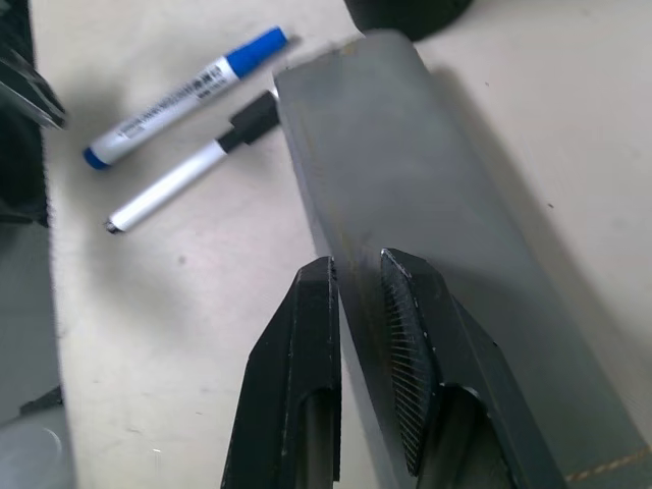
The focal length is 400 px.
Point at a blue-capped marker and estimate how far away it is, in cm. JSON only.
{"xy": [240, 61], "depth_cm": 20.7}
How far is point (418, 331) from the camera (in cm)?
6.8
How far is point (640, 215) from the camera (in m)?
0.119
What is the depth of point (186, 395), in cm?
16.5
